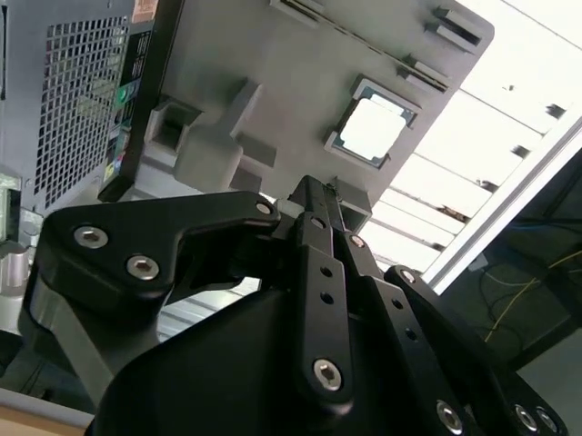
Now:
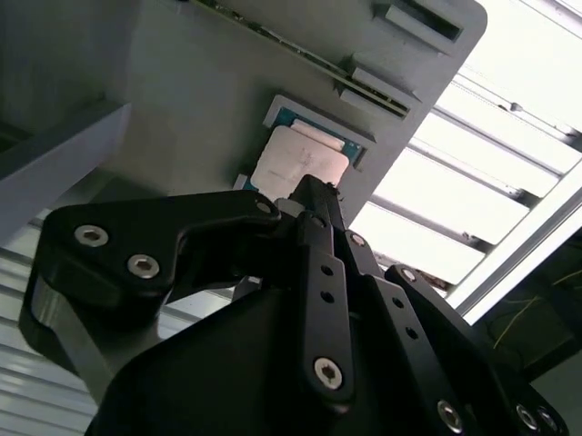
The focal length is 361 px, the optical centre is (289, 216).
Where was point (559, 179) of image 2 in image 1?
[542, 137]
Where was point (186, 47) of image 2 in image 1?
[306, 48]
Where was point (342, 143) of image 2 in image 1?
[402, 110]
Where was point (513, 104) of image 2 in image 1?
[511, 86]
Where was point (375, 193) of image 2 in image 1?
[415, 151]
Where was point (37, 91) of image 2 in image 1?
[203, 76]
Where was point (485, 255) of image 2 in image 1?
[491, 195]
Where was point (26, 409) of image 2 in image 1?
hidden
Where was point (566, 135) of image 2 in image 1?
[546, 107]
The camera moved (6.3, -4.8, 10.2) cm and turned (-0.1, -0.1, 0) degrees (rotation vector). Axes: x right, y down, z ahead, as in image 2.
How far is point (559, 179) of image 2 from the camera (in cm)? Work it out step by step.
In image 1: (542, 137)
Lens distortion: small
Corrected for the turn = (542, 137) rotated by (0.1, 0.1, 0) degrees = (543, 136)
Disparity in y = 136 - 179 = -43 px
Pixels from centre = 136 - 216 = -80 px
Depth = (focal length · move down - pixels from centre · move ahead) / disparity = (361 · (-4.8) - (-80) · 10.2) / (-43) = (-1732.8 - (-816)) / (-43) = -916.8 / (-43) = 21.3 cm
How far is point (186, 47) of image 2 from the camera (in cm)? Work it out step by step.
In image 1: (306, 48)
Lens distortion: small
Corrected for the turn = (306, 48) rotated by (0.1, 0.1, 0) degrees = (307, 47)
Disparity in x = 307 - 186 = 121 px
Pixels from centre = 307 - 289 = 18 px
Depth = (focal length · move right - pixels from centre · move ahead) / disparity = (361 · 6.3 - 18 · 10.2) / 121 = (2274.3 - 183.6) / 121 = 2090.7 / 121 = 17.3 cm
